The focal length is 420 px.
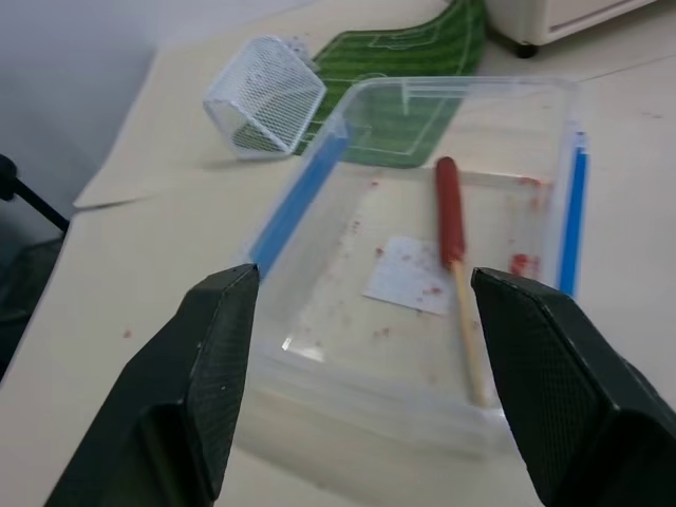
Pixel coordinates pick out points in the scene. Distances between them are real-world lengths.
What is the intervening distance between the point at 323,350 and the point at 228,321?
162 mm

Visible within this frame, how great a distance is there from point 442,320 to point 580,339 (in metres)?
0.162

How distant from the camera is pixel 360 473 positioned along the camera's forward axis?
18.2cm

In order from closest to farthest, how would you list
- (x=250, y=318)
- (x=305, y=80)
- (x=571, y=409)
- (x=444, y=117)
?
(x=571, y=409)
(x=250, y=318)
(x=444, y=117)
(x=305, y=80)

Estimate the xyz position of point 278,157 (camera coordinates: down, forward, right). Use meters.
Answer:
(-0.085, 0.363, -0.049)

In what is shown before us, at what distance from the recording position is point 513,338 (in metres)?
0.081

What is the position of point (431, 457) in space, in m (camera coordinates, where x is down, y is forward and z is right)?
(0.087, 0.176, 0.041)

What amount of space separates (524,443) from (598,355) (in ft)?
0.074

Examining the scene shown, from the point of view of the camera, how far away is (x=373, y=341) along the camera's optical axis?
0.227 m

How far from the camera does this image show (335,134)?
334 mm

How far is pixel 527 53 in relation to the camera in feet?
1.146

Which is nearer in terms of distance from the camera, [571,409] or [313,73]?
[571,409]

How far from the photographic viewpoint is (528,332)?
75mm

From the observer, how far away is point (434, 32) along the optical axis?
438 millimetres

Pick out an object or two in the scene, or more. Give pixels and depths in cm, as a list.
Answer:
- stick (455, 243): 24.3 cm

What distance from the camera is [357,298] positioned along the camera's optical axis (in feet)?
0.815

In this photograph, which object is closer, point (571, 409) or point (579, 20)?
point (571, 409)

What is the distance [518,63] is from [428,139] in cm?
11.5
